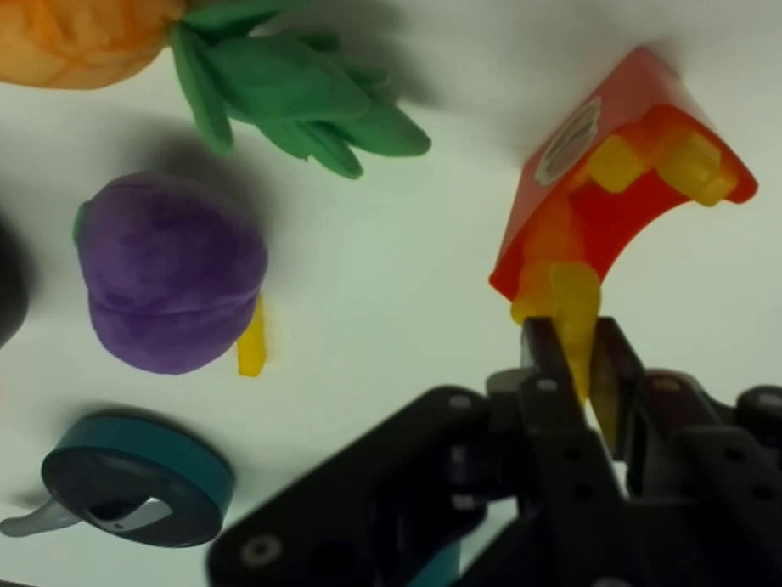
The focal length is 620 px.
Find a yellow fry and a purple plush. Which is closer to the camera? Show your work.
Yellow fry: pixel (576, 289), depth ≈ 16.1 cm
Purple plush: pixel (172, 273), depth ≈ 22.0 cm
Depths: 16.1 < 22.0
Closer to the camera: yellow fry
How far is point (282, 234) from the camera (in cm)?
26.8
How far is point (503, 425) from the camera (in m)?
0.123
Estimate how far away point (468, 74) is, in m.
0.212
